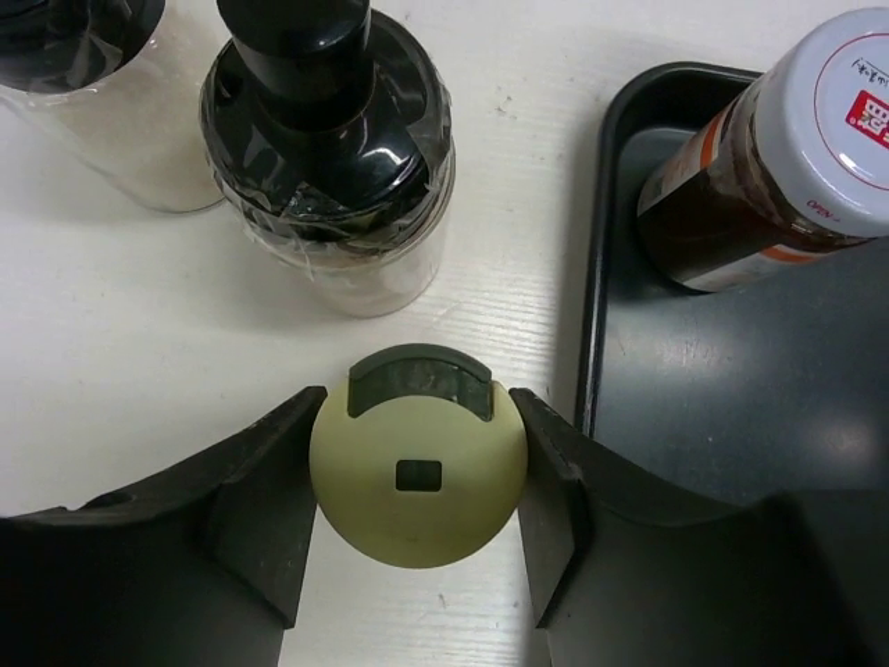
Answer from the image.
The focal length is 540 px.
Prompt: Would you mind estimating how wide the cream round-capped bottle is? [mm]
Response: About 47 mm

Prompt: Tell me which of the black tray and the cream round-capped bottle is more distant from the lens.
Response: The black tray

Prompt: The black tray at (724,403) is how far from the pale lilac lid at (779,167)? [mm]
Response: About 116 mm

